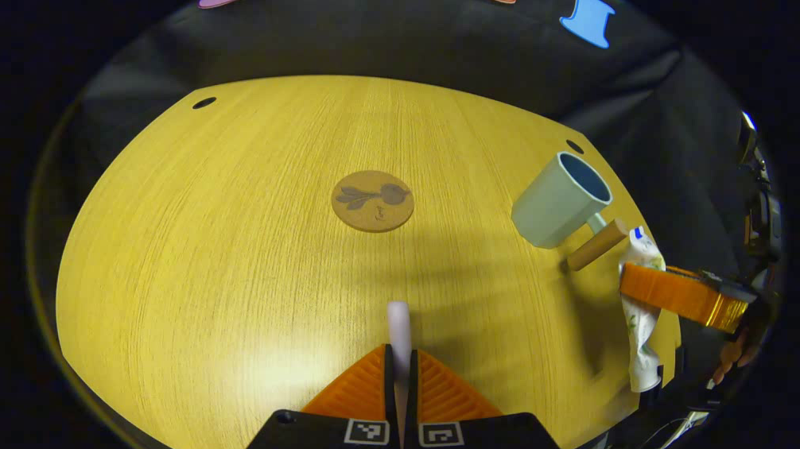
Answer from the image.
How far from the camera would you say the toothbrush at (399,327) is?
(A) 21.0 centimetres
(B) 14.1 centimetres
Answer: B
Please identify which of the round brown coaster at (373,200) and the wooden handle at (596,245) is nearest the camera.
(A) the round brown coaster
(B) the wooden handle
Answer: B
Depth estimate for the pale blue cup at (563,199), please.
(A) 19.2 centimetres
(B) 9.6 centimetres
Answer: A
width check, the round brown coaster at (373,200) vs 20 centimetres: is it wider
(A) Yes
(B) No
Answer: B
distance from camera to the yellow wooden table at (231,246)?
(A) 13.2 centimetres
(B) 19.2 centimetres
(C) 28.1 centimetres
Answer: B
